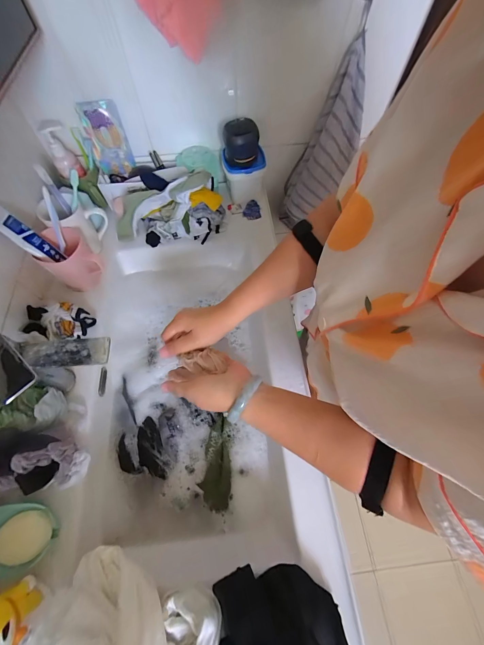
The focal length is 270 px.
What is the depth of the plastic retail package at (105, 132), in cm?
58.5
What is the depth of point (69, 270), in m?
0.50
